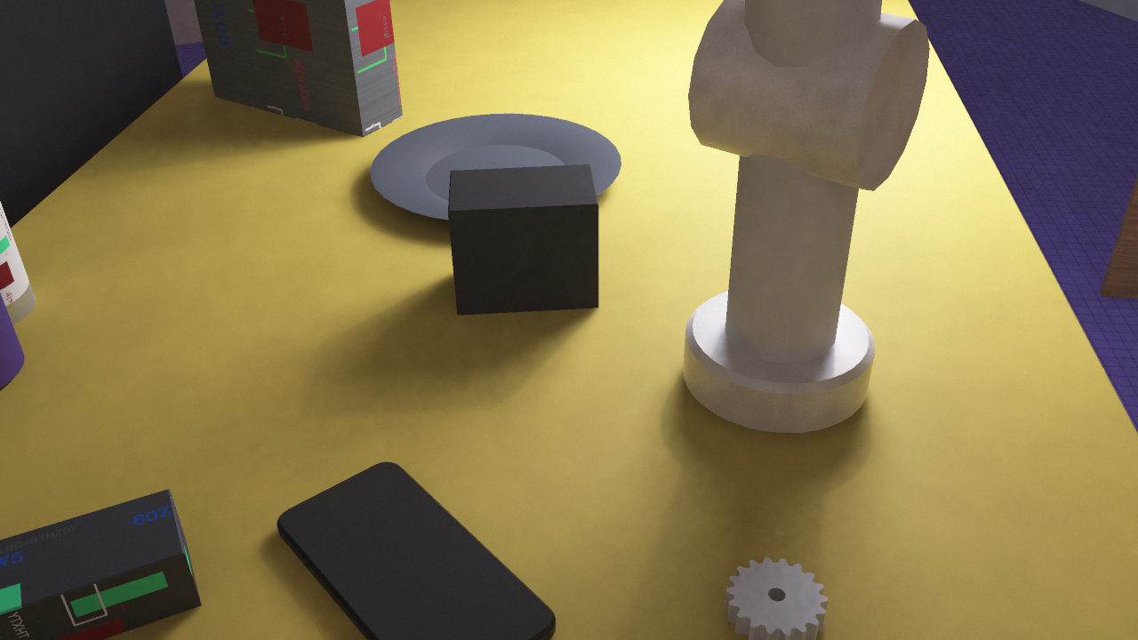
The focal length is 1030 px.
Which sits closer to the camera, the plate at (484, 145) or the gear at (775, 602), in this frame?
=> the gear
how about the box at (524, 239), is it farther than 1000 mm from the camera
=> no
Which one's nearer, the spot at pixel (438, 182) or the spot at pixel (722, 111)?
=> the spot at pixel (722, 111)
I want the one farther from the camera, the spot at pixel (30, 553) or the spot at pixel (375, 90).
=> the spot at pixel (375, 90)
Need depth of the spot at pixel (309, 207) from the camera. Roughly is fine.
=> 803 mm
